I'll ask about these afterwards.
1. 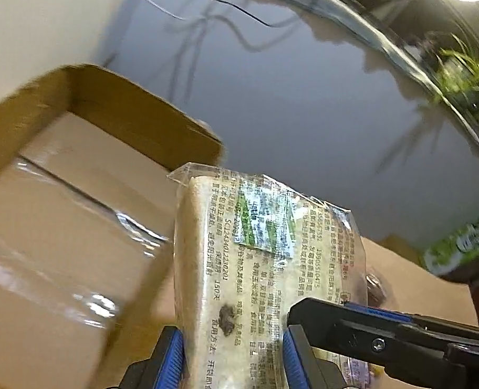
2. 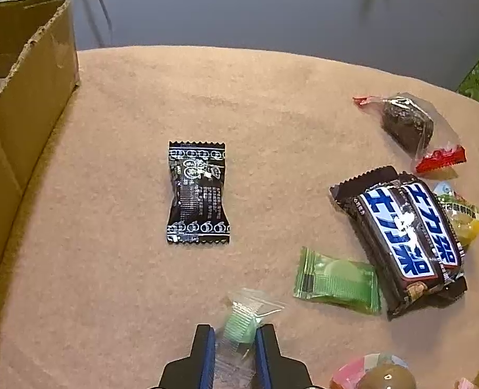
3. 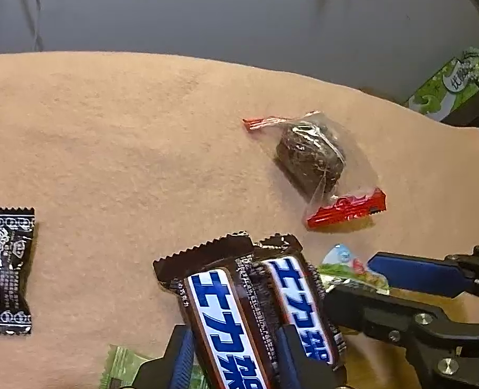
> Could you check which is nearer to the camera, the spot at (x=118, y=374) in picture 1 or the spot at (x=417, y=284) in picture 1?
The spot at (x=118, y=374) in picture 1
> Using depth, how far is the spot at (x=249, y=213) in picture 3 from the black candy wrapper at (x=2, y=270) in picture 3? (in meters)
0.118 m
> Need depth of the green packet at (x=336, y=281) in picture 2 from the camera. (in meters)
0.140 m
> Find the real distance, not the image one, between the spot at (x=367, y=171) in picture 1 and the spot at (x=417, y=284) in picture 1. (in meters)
0.434 m
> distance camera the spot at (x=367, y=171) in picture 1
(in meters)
0.822 m
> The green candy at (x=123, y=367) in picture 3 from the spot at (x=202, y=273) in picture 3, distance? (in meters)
0.050 m
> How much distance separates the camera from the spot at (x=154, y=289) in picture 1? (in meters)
0.234 m
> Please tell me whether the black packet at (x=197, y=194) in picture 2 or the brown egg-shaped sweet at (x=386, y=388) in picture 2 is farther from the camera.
The black packet
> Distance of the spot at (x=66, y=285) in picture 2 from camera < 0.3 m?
Yes
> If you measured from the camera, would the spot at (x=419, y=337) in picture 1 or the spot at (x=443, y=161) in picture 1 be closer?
The spot at (x=419, y=337) in picture 1
